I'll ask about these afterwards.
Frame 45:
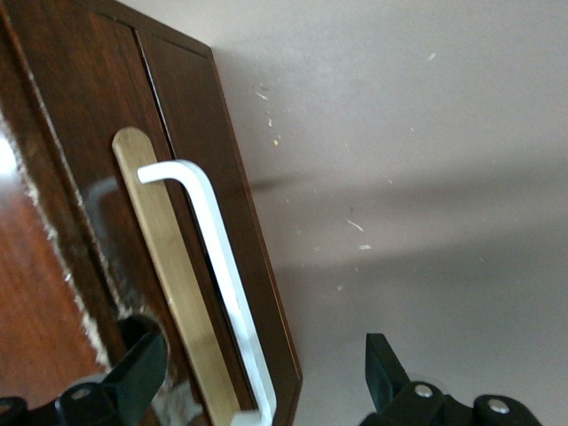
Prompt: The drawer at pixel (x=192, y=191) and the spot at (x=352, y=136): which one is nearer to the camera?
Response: the drawer at pixel (x=192, y=191)

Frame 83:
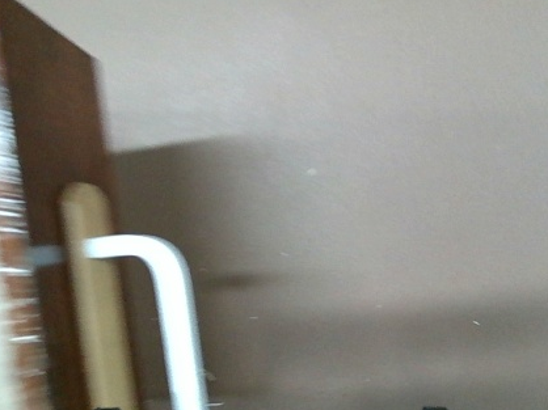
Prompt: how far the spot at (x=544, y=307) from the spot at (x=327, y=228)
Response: 5.9 in

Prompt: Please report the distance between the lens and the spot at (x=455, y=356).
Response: 12.6 in

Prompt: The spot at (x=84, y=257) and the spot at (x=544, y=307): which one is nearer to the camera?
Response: the spot at (x=84, y=257)

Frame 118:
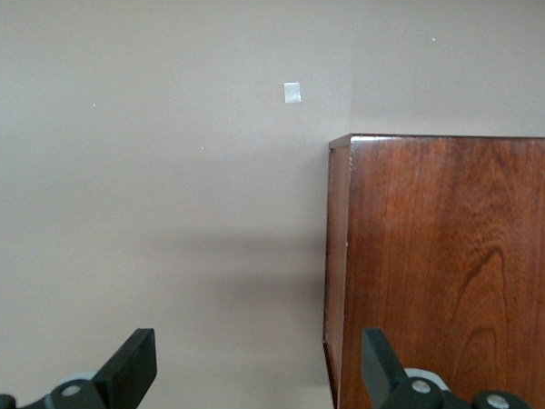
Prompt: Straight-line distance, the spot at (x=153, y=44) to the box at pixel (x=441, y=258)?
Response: 19.8 in

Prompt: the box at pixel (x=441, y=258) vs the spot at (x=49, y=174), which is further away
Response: the spot at (x=49, y=174)

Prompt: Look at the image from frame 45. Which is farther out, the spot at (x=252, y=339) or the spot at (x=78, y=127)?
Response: the spot at (x=252, y=339)

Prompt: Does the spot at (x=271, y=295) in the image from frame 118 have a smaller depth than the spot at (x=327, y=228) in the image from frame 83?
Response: no

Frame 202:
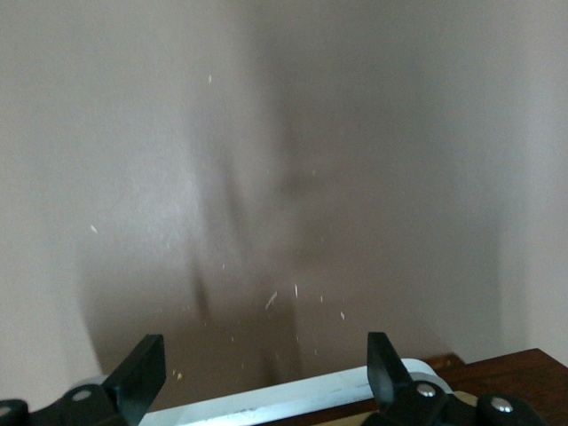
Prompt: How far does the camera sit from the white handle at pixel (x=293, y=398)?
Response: 7.6 in

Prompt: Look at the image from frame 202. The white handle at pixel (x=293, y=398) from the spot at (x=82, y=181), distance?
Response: 8.4 in

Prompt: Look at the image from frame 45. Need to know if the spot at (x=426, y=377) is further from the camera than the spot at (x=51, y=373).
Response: yes

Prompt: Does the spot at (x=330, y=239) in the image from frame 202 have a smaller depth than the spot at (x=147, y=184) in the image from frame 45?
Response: no

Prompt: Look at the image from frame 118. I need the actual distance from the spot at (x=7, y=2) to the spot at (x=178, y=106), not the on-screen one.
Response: 11.7 in

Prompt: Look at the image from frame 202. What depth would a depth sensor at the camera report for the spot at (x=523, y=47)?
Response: 10.9 in

